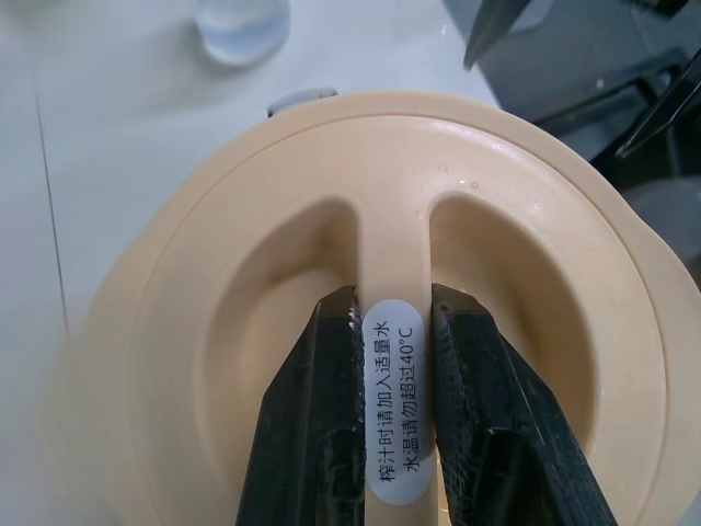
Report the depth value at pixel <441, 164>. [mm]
roughly 105 millimeters

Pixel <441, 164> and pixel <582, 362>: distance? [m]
roughly 0.056 meters

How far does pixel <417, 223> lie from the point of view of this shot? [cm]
roughly 9.8 centimeters

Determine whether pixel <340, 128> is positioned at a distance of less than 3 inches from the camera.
no

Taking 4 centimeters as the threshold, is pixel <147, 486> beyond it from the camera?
yes

